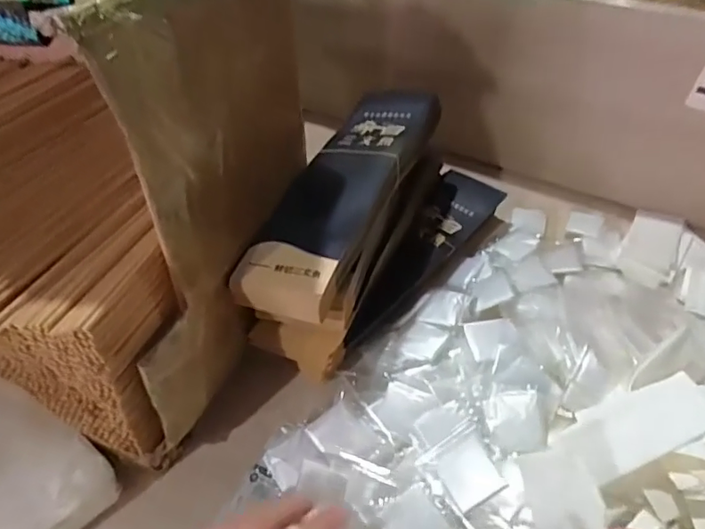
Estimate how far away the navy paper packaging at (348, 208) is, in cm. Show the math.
Edges: (422, 91), (271, 317)
Real size ≈ 23.8 cm
Size in the image = sqrt((422 - 271)^2 + (317 - 91)^2) = 272 px
Focal length ≈ 550 px
Distance = focal length * real size / size in the image = 550 * 23.8 / 272 = 48.1 cm
